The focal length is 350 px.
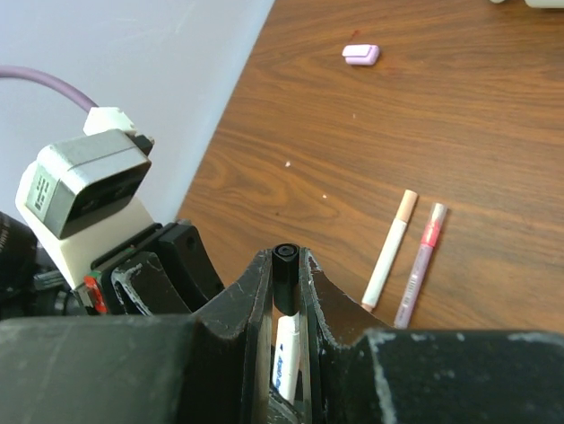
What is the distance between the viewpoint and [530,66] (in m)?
0.301

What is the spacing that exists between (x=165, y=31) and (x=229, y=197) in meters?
0.293

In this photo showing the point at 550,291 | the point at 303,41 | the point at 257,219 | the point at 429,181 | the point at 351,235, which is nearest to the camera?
the point at 550,291

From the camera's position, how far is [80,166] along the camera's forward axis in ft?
0.462

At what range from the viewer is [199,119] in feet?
2.146

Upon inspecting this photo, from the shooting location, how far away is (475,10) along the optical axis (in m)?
0.352

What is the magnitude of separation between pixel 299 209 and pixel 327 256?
0.077 m

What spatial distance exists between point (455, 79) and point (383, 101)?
7.8 cm

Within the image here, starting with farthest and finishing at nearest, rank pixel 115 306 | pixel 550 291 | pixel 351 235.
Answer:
pixel 351 235
pixel 550 291
pixel 115 306

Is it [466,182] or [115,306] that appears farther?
[466,182]

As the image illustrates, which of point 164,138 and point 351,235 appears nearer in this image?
point 351,235

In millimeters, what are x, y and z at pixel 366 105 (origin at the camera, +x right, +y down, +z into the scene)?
(99, -125, 415)

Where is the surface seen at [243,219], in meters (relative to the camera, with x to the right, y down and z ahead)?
(-0.056, 0.011, 0.512)

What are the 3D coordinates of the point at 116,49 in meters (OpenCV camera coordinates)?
(-0.255, -0.249, 0.545)

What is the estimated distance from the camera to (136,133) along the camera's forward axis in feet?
0.625

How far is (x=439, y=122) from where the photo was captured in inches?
13.54

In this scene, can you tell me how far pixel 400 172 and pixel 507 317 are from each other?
0.163 m

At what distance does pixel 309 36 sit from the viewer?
530 mm

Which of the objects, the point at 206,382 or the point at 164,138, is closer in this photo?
the point at 206,382

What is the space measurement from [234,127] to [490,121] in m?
0.401

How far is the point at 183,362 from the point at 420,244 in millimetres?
318

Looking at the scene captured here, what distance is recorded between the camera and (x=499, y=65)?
12.57 inches

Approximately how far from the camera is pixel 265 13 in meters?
0.646
